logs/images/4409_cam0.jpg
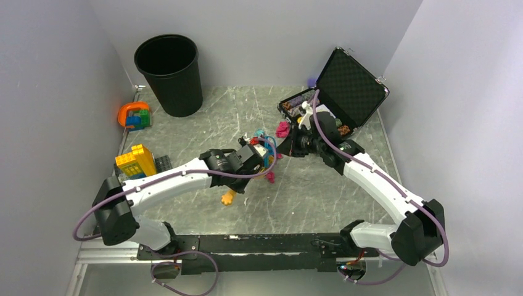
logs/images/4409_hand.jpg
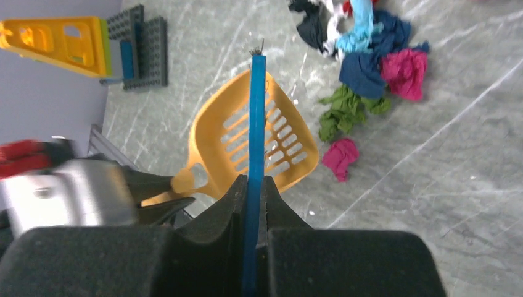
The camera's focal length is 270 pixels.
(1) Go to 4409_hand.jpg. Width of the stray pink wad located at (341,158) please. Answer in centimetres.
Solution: around 3 cm
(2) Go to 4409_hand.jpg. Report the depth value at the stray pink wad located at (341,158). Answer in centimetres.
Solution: around 30 cm
